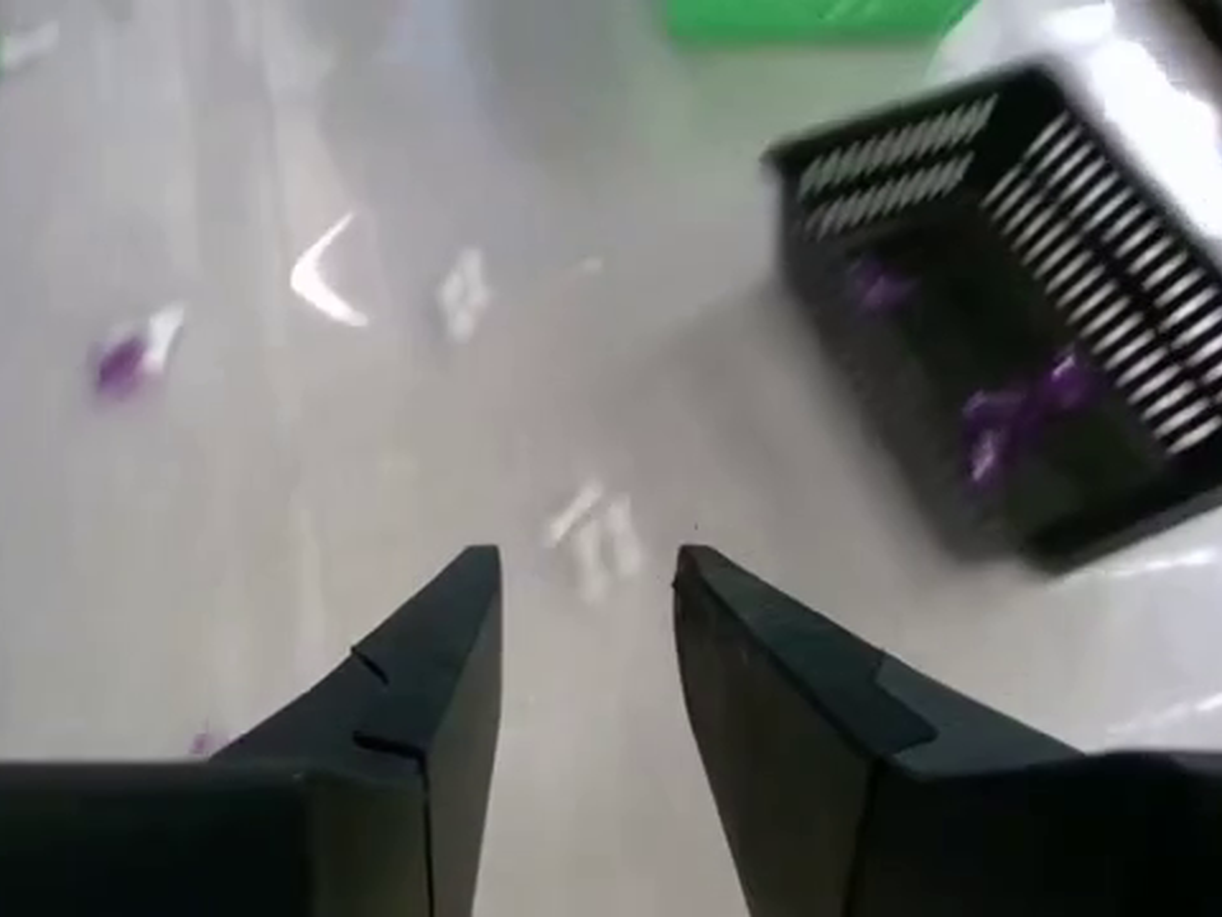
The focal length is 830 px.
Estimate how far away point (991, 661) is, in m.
0.254
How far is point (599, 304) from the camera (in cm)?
30.6
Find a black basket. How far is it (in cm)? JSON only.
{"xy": [973, 192], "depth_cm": 31.0}
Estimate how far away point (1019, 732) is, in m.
0.063
